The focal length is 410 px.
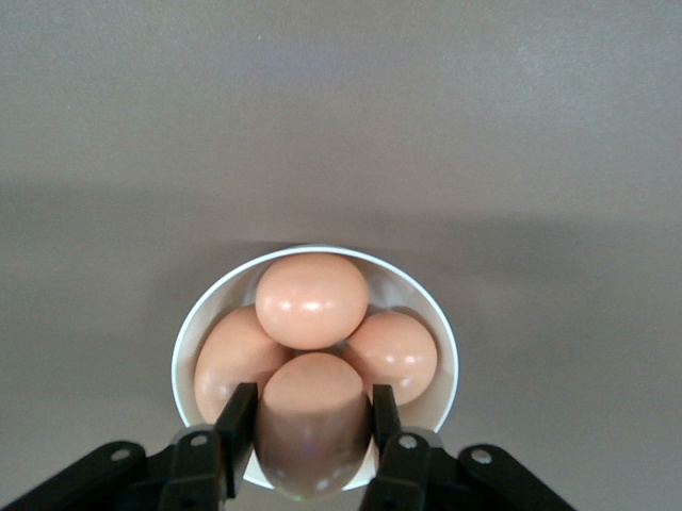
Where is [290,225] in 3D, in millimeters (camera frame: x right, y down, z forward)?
(-25, -15, 194)

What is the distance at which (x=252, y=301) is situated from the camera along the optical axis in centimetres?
18.7

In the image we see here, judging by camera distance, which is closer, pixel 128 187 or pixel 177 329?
pixel 128 187

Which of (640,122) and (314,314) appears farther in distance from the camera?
(640,122)

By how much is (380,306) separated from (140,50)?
0.15 m

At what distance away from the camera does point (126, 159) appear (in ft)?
0.60

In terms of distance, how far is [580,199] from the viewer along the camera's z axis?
7.83 inches

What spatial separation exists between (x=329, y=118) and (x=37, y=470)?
24.7cm

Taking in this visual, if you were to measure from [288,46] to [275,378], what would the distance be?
13.5 cm

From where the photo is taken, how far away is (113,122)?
17.7cm

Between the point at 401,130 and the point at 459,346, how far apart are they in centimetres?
11.6

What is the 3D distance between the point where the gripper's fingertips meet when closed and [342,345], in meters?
0.03

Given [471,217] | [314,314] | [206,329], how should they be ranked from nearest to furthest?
[314,314]
[206,329]
[471,217]

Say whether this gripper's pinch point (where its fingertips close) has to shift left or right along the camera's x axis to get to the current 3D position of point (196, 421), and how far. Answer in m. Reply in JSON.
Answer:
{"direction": "left", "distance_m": 0.050}

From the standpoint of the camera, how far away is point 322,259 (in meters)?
0.16

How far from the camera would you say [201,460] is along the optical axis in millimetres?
108

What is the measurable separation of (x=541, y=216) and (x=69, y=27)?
22.3cm

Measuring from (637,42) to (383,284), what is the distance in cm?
15.4

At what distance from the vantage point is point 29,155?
179 mm

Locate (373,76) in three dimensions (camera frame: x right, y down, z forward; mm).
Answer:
(13, -78, 177)

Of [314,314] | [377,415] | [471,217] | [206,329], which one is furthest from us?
[471,217]

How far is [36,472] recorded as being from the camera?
0.747 feet

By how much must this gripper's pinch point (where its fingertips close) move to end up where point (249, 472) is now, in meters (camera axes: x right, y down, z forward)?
(-0.030, 0.034, 0.015)

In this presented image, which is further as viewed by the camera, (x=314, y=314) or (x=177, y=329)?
(x=177, y=329)

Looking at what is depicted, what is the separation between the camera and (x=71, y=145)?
0.18 m

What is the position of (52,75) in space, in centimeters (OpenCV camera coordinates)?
(-12.1, -7.6, 17.0)

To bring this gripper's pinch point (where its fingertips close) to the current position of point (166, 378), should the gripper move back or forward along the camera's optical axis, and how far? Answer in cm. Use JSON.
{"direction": "forward", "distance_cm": 5.1}
